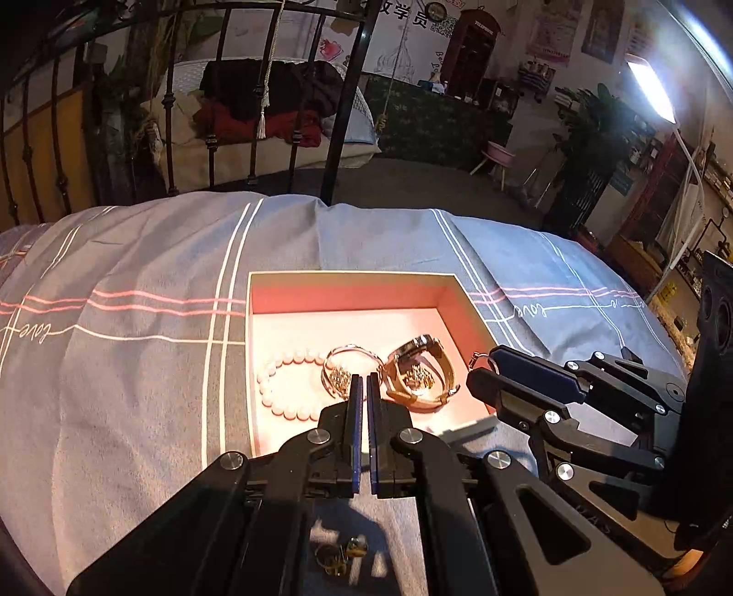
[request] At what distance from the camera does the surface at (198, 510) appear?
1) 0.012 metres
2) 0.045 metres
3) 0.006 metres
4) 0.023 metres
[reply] 2) 0.045 metres
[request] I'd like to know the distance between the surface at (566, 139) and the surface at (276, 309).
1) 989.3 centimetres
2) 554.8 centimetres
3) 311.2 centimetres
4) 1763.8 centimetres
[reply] 3) 311.2 centimetres
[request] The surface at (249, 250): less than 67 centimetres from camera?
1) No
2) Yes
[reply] 2) Yes
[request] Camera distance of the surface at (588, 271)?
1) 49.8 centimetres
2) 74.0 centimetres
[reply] 1) 49.8 centimetres
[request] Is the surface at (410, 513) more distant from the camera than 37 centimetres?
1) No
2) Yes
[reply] 1) No
